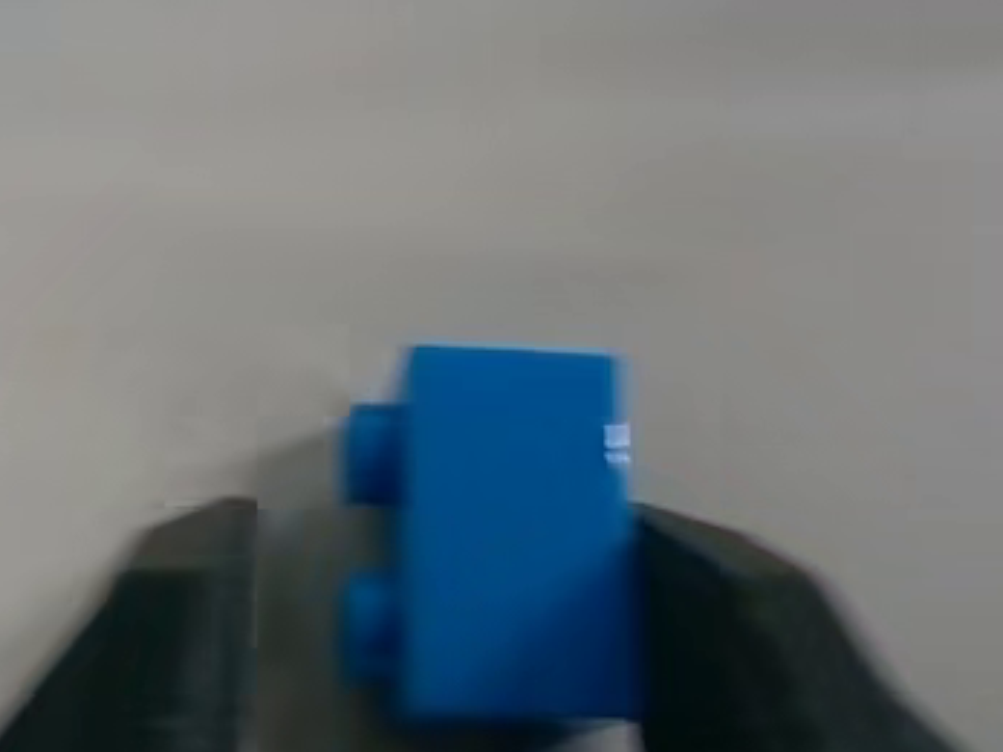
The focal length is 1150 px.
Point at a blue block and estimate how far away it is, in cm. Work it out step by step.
Location: (495, 461)
Endpoints: (391, 535), (634, 535)
Apparent span = 634 - 391 = 243 px
True span ≈ 2.0 cm
Depth = focal length · true span / apparent span = 1150 · 2.0 / 243 = 9.5 cm
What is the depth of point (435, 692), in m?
0.09
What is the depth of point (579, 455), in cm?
9.8
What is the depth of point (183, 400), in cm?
10.7
